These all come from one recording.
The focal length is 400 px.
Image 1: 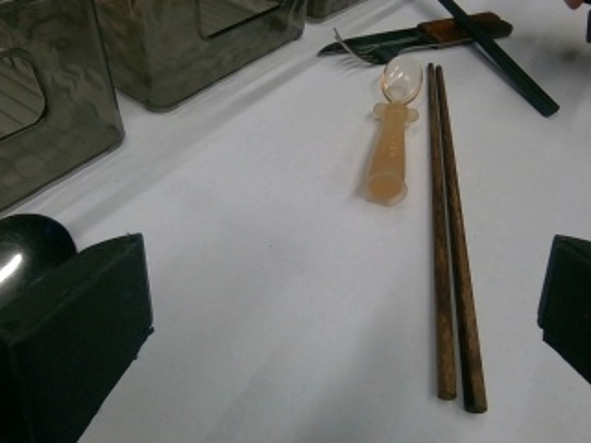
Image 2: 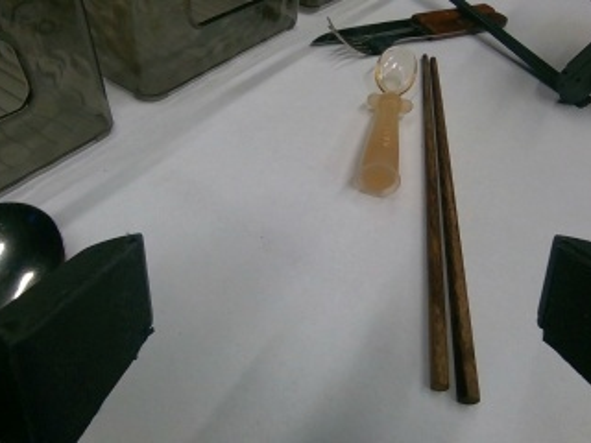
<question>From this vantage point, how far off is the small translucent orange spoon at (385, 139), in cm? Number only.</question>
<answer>20.6</answer>
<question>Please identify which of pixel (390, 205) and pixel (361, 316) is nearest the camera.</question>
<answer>pixel (361, 316)</answer>
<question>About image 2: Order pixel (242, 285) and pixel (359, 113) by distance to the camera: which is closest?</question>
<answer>pixel (242, 285)</answer>
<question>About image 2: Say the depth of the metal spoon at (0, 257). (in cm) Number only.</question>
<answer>13.5</answer>
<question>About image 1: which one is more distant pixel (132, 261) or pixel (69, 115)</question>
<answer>pixel (69, 115)</answer>
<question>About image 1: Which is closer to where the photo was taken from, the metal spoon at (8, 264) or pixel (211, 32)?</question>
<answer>metal spoon at (8, 264)</answer>
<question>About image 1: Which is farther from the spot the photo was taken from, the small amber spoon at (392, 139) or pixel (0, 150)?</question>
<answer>small amber spoon at (392, 139)</answer>
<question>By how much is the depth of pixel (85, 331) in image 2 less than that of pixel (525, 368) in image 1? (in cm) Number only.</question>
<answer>8.6</answer>
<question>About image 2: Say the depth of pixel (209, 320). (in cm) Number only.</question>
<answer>14.7</answer>
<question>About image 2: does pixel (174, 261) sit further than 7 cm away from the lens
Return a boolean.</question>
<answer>True</answer>
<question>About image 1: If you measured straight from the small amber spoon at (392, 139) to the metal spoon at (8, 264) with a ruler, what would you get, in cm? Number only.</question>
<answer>18.0</answer>
